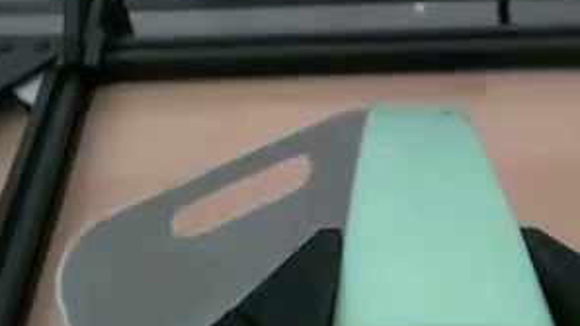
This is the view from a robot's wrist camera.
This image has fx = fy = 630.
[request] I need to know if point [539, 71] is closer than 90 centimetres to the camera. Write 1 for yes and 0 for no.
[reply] 1
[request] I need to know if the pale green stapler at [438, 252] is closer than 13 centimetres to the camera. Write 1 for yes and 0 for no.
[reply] 1
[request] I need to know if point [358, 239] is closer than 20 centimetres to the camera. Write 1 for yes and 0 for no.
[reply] 1
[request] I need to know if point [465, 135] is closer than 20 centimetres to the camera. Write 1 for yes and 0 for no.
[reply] 1
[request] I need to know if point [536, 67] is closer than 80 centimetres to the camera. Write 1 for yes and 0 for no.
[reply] 1
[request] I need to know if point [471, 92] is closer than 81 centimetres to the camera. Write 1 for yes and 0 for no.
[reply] 1
